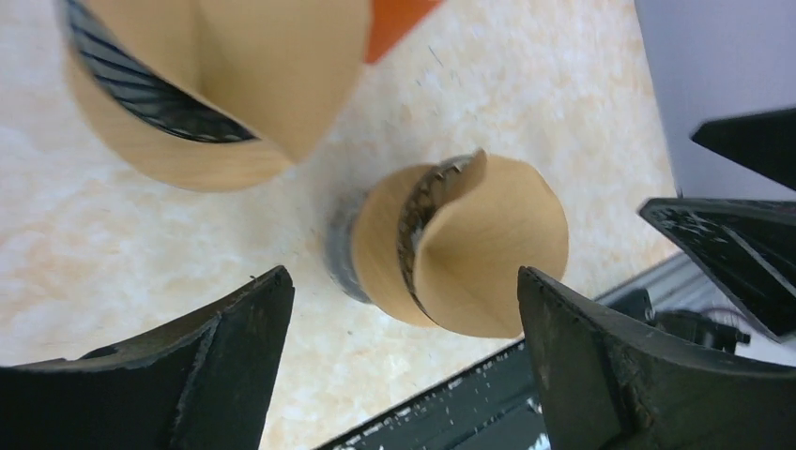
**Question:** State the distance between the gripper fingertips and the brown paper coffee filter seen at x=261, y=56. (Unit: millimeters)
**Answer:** Roughly 102 mm

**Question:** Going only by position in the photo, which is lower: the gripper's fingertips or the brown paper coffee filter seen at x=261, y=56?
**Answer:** The gripper's fingertips

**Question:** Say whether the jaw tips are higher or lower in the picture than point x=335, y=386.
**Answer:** Higher

